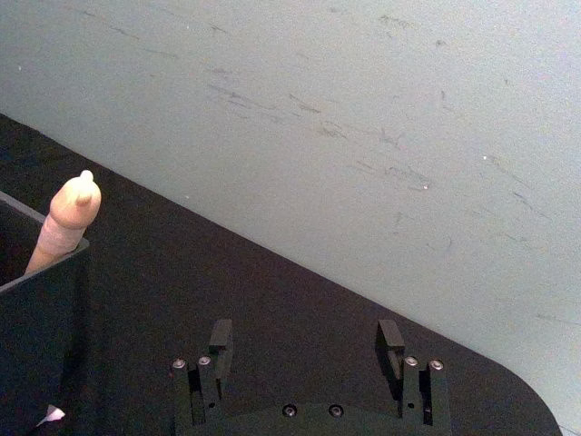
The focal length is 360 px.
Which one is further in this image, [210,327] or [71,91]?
[71,91]

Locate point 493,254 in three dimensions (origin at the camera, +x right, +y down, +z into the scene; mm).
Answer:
(224, 40, 388)

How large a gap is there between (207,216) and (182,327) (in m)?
0.199

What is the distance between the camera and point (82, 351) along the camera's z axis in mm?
253

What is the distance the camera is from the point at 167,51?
41.5 centimetres

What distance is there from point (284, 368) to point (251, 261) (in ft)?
0.471

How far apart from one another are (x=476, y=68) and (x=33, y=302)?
38.2 cm

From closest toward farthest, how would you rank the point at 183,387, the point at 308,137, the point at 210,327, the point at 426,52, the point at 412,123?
1. the point at 183,387
2. the point at 210,327
3. the point at 426,52
4. the point at 412,123
5. the point at 308,137

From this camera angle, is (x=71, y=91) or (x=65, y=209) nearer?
(x=65, y=209)

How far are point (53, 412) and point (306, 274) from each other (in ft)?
0.913

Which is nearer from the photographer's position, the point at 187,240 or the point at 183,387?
the point at 183,387

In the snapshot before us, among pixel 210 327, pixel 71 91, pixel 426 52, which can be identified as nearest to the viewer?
pixel 210 327

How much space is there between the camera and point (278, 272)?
0.419m

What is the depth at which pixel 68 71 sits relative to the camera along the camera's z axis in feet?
1.517

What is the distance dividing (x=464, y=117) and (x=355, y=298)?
0.229 metres

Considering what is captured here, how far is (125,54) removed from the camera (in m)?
0.432

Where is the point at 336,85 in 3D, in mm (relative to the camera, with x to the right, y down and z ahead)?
(50, -139, 375)

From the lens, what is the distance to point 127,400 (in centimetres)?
23.6

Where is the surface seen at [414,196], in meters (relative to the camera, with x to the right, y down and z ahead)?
(0.138, -0.024, 0.391)

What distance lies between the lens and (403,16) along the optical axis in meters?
0.336

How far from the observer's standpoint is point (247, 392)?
0.273 m

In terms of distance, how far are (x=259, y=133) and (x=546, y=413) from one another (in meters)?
0.433

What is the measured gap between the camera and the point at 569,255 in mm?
366
